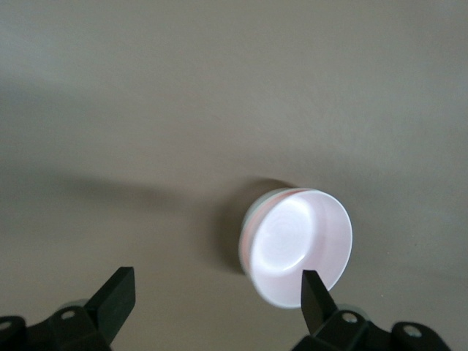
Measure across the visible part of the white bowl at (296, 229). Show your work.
Real size ≈ 11.7 cm
Opposite edges: (239, 247), (351, 247)
Apparent size = 351 - 239 = 112 px
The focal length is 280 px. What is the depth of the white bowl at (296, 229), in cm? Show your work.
Distance = focal length · real size / apparent size = 280 · 11.7 / 112 = 29.2 cm
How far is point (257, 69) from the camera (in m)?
0.286
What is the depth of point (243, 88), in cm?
28.8
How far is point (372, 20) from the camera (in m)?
0.296
